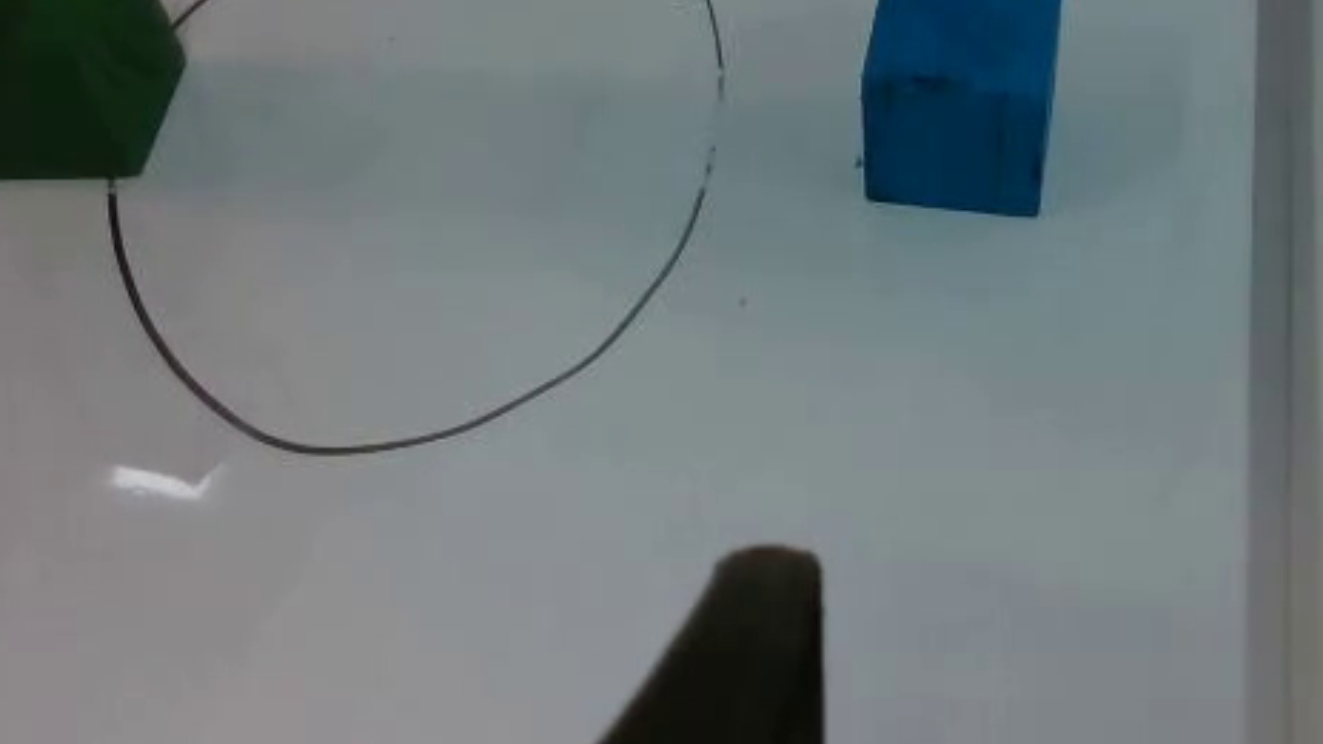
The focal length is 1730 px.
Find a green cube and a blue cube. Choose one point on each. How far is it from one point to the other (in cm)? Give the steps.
Green cube: at (72, 55), depth ≈ 46.3 cm
Blue cube: at (959, 84), depth ≈ 44.1 cm
Offset in the image plane ≈ 23.3 cm
Depth offset = 46.3 - 44.1 = 2.2 cm
Straight-line distance = √(offset in the image plane² + depth offset²) = √(23.3² + 2.2²) = 23.4 cm
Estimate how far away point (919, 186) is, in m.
0.47
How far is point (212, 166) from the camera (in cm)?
50.1
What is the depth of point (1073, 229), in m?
0.47
